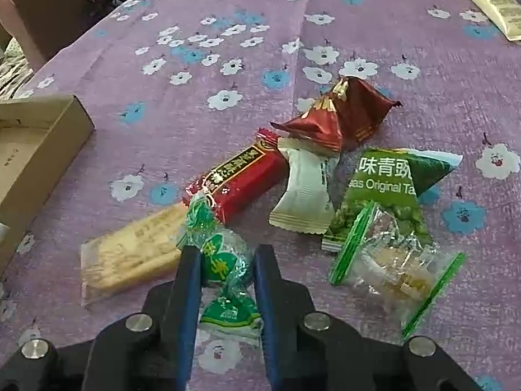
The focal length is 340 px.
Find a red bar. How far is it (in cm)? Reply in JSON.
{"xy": [241, 176], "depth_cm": 17.4}
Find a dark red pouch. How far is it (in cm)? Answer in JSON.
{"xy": [342, 114], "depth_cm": 16.8}
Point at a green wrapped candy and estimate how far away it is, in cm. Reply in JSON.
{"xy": [221, 251], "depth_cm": 11.7}
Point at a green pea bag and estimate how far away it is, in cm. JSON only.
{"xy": [389, 184], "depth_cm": 13.1}
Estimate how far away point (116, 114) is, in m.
0.294
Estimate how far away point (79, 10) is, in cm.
125.2
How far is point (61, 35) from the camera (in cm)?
122.2
